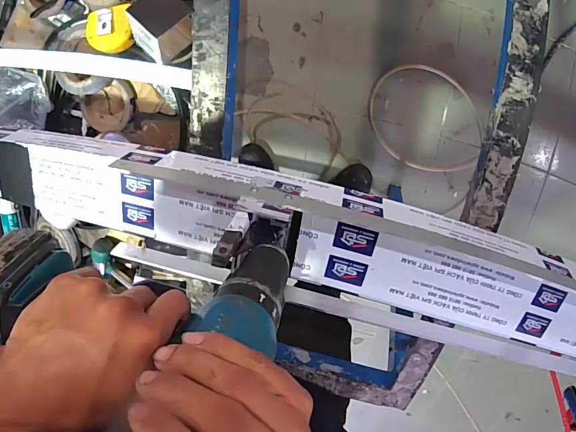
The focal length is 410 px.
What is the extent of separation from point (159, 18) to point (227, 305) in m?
0.301

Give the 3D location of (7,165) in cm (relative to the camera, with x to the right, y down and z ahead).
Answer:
(-37.8, -8.0, 46.1)

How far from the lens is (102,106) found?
0.564m

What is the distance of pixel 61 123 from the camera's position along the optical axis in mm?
584

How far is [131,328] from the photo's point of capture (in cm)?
20.7

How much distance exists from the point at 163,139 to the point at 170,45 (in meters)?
0.136

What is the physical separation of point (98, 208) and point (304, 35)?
851 mm

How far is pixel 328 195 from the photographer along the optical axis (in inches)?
16.62

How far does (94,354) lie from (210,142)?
311 millimetres

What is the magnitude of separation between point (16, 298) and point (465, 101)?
116.6 cm

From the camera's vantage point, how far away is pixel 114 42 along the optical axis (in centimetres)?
45.9

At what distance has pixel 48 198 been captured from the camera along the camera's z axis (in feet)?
1.562

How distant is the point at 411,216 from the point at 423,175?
0.835 metres

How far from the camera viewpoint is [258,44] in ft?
3.633

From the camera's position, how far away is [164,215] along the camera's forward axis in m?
0.454

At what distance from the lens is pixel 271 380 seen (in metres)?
0.206

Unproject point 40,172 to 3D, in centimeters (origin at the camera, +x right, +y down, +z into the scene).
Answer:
(-31.6, -6.4, 45.9)

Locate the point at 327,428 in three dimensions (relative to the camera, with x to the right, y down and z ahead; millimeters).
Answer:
(69, 293, 519)
